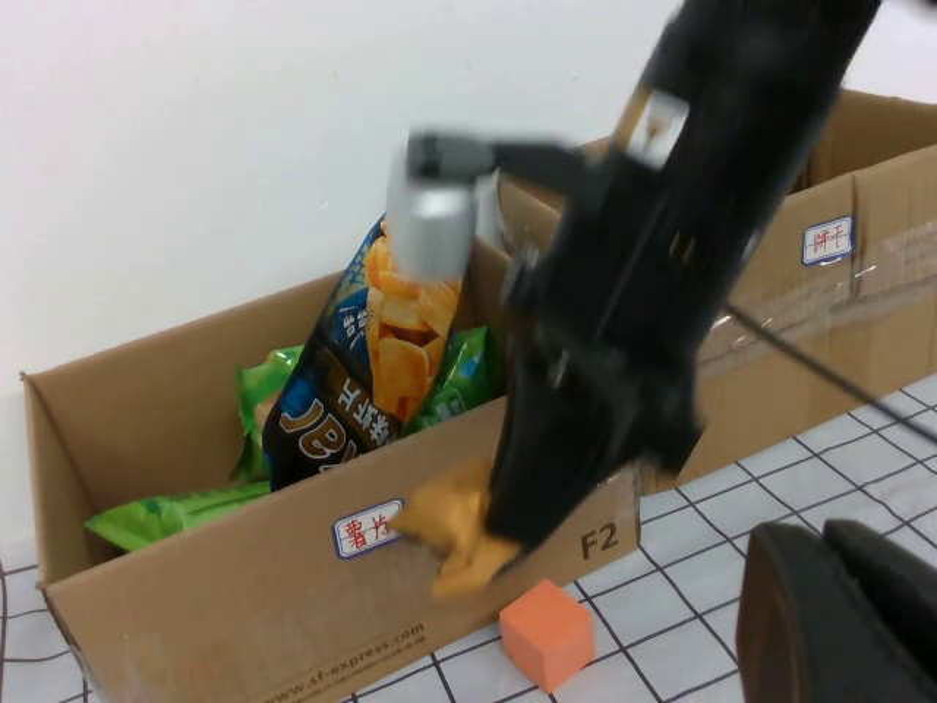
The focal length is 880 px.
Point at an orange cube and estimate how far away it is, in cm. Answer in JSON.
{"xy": [548, 636], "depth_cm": 46.7}
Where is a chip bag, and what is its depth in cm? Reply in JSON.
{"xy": [359, 384], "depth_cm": 46.3}
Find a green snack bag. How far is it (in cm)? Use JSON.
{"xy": [135, 526], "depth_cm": 50.6}
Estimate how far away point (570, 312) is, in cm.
27.7
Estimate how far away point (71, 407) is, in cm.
56.3
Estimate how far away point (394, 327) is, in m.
0.49
